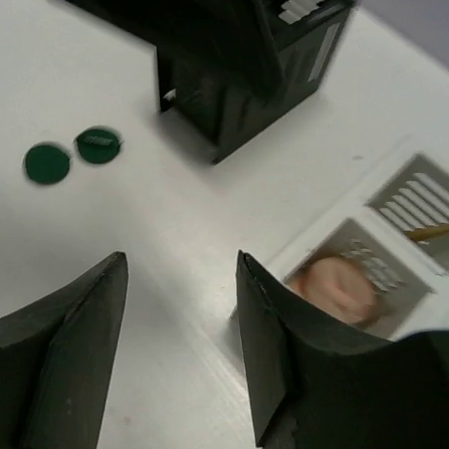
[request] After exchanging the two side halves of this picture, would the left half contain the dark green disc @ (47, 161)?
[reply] No
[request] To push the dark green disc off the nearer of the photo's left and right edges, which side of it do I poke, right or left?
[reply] Right
